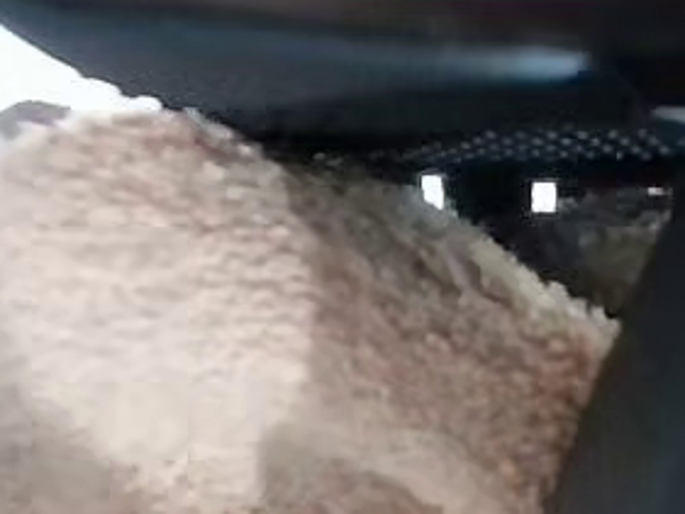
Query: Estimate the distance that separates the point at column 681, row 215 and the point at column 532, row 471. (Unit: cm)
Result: Approximately 2.9 cm.
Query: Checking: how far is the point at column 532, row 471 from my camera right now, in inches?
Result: The camera is 2.8 in from the point at column 532, row 471.
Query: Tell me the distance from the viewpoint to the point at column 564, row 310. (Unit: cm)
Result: The point at column 564, row 310 sits about 7.0 cm away.
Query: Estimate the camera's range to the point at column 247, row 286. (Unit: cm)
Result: Depth: 7.6 cm.
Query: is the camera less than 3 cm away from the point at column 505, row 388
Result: Nope
